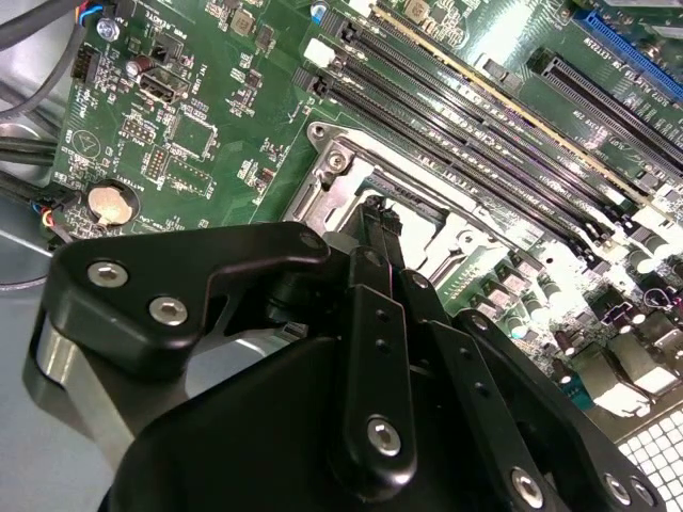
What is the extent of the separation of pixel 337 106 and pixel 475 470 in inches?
5.57

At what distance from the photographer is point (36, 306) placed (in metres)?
0.18

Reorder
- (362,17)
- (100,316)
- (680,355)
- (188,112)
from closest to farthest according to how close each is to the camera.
1. (100,316)
2. (362,17)
3. (188,112)
4. (680,355)

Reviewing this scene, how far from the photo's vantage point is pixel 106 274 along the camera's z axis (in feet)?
0.23

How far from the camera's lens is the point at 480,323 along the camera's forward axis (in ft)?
0.39

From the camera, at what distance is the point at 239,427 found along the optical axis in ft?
0.20

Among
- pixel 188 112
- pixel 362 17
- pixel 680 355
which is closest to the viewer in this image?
pixel 362 17

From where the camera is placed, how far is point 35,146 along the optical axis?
0.645ft

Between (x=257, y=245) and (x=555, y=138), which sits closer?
(x=257, y=245)

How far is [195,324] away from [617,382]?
216 millimetres

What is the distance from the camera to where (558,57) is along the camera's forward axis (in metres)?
0.15

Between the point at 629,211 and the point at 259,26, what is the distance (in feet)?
0.55

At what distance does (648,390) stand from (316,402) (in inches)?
8.29

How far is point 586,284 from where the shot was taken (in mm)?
210

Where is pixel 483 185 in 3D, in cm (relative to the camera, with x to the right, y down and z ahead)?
(6.2, -3.0, 18.2)

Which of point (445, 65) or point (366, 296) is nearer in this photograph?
point (366, 296)

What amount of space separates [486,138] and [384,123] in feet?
0.14

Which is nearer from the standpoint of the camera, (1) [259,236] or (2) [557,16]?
(1) [259,236]

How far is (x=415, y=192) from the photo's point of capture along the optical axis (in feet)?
0.61

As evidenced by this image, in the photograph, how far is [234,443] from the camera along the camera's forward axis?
0.197 ft

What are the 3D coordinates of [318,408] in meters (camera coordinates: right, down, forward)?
(-0.004, 0.026, 0.072)

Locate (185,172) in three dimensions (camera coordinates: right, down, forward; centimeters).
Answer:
(-6.9, -3.7, 18.9)
